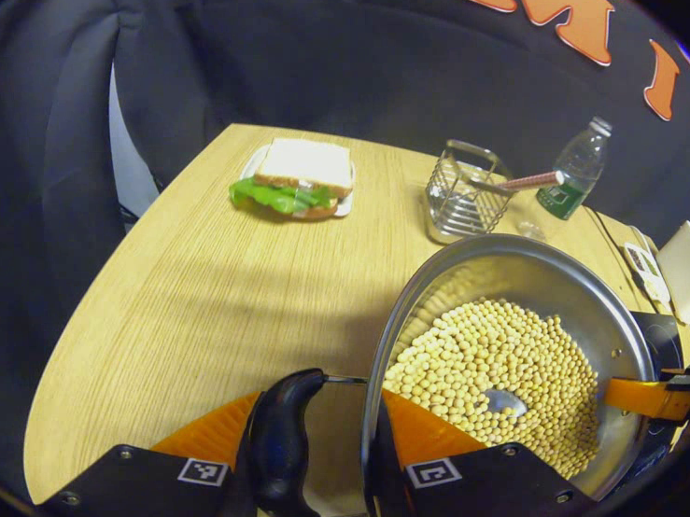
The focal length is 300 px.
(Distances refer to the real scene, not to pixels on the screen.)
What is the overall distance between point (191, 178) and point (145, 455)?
1.143ft

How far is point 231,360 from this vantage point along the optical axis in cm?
18.3

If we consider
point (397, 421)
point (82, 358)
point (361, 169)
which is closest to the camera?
point (397, 421)

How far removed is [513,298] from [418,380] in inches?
4.56

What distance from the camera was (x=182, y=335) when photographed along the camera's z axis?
0.19 meters

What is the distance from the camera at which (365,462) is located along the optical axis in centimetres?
8.0

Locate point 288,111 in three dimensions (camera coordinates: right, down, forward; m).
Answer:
(-0.097, -0.305, 0.477)

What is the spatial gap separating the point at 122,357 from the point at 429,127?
56.4 centimetres

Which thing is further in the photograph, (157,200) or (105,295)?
(157,200)

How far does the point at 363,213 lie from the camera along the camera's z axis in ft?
1.07

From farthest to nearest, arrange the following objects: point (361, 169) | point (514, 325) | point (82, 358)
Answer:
point (361, 169)
point (514, 325)
point (82, 358)

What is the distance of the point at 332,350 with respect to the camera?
205mm

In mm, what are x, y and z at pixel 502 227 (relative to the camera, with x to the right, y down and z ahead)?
(213, -46, 360)

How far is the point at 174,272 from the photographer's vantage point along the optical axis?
224 millimetres

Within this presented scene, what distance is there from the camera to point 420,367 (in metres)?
0.18

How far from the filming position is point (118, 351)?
16.2 cm

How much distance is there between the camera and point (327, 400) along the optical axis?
18.0cm

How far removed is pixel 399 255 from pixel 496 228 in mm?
165

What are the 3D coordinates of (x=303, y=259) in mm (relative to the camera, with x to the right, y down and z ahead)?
(-36, 1, 261)

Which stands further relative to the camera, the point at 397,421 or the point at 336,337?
the point at 336,337

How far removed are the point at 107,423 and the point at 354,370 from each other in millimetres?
183

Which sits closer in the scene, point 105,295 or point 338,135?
point 105,295

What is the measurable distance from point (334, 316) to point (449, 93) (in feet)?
1.47
